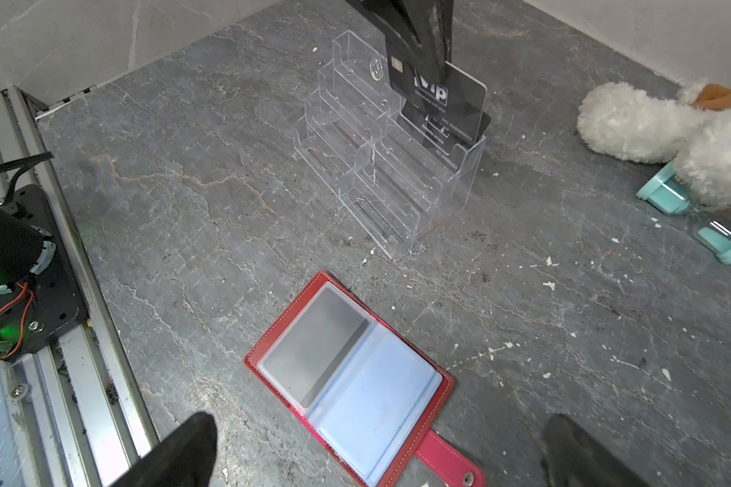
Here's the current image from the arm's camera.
Would a 20 cm advance along the gripper axis move the fingertips beyond the level of the card holder at (354, 383)?
a) No
b) Yes
Answer:
b) Yes
What lateral direction in this image must the grey card at (317, 347) travel to become aligned with the gripper?
a) left
b) right
Answer:
b) right
The card holder at (354, 383) left or right of gripper?
a) right
b) left
Answer:
b) left
